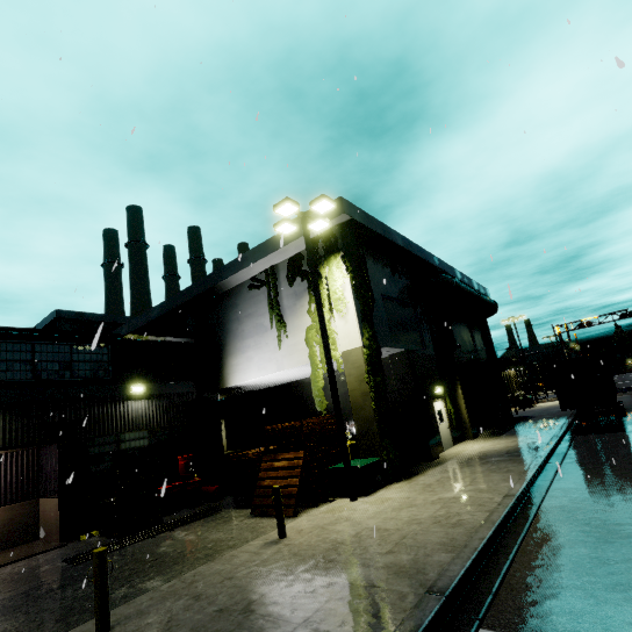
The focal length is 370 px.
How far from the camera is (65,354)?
1483 centimetres

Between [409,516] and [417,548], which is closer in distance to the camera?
[417,548]

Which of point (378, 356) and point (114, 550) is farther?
point (378, 356)

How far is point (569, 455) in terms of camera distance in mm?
13384

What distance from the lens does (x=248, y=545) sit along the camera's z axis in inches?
339

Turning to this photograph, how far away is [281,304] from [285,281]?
1.08 m

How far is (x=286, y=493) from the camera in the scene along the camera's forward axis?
11.5m

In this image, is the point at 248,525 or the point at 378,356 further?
the point at 378,356

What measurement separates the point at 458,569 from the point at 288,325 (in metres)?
12.2

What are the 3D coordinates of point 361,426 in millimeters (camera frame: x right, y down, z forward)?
(1675, 4045, 13325)

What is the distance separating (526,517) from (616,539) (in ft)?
5.80

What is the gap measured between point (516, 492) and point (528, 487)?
0.91 meters

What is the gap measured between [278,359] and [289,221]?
632 centimetres

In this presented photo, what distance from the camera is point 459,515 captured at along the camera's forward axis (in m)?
8.14

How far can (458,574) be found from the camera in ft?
17.7

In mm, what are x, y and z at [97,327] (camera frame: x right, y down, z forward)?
(-21228, 1104, 36264)

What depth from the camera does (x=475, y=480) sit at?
11073mm

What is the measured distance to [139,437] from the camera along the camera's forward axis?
16.0 metres

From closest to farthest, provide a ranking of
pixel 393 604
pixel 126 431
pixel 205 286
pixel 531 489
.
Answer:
pixel 393 604, pixel 531 489, pixel 126 431, pixel 205 286

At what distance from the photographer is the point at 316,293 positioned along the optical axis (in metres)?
12.8

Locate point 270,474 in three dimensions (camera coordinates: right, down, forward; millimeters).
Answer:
(-1556, 5392, 12376)

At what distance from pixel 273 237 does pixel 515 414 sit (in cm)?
2783

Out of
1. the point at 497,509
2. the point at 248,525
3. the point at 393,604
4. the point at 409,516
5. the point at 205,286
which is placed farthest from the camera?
the point at 205,286
